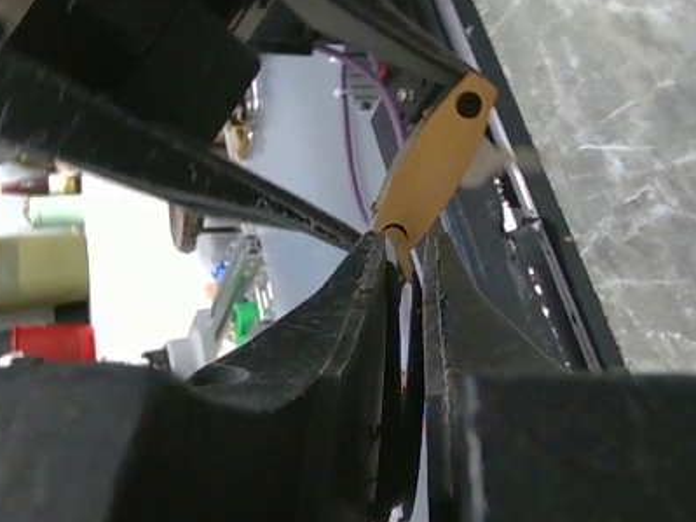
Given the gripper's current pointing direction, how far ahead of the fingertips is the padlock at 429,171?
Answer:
Around 0.036 meters to go.
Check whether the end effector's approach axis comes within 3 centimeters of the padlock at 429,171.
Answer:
yes
